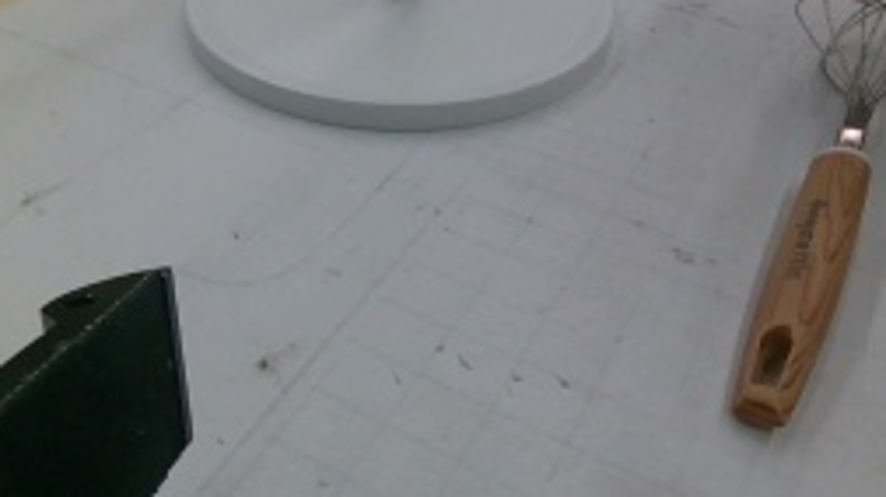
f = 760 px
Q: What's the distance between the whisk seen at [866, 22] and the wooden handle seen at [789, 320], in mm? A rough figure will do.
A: around 263 millimeters
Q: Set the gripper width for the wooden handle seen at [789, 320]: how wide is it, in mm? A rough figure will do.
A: around 22 millimeters
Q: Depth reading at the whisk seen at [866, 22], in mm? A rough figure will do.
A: around 411 millimeters
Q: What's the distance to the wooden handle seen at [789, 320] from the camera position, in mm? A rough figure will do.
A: around 228 millimeters
